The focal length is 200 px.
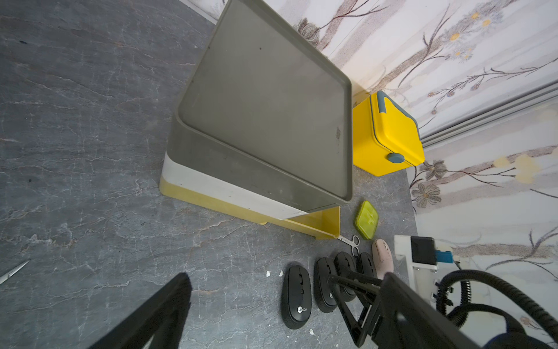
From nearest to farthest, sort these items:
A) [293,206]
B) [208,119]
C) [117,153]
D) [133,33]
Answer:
[208,119], [293,206], [117,153], [133,33]

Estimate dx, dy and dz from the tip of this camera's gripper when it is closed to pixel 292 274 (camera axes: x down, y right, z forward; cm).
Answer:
(13.3, 1.7, 28.1)

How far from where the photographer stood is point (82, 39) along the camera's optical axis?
305mm

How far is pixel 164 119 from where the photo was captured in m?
0.34

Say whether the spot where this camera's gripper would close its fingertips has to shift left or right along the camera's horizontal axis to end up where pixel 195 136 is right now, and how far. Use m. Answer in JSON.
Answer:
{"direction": "left", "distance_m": 0.071}

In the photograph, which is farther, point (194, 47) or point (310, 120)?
point (194, 47)

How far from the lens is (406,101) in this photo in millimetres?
725

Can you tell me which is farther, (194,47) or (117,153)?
(194,47)

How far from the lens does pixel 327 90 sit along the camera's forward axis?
0.28m

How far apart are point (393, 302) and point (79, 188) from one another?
361 mm

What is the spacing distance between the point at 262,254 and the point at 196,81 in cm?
30.3

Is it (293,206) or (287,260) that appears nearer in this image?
(293,206)

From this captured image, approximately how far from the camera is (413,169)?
3.015 feet

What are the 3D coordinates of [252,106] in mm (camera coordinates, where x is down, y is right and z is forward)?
(-61, -31, 192)

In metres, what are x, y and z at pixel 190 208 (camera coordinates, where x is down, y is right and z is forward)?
(0.055, -0.155, 0.323)

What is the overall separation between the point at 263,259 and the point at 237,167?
239 millimetres

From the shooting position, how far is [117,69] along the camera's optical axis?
32.0 cm

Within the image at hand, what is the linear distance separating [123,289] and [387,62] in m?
0.78

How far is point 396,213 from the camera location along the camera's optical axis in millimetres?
705

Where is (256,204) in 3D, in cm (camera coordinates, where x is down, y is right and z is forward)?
(4.3, -3.9, 27.8)

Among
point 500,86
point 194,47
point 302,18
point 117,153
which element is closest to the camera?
point 117,153

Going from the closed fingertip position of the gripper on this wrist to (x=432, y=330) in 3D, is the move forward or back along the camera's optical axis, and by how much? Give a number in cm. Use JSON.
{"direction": "back", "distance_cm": 3.3}

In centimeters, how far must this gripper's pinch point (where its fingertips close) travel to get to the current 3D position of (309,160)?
14.2

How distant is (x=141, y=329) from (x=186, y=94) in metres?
0.14

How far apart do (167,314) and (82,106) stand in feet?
1.14

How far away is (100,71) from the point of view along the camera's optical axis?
1.004ft

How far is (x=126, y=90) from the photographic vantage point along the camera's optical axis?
319mm
